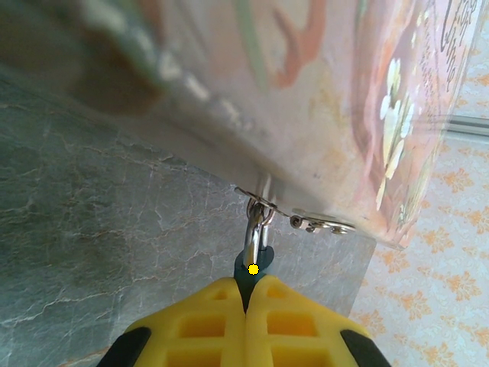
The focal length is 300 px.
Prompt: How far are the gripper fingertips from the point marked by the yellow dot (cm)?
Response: 1.0 centimetres.

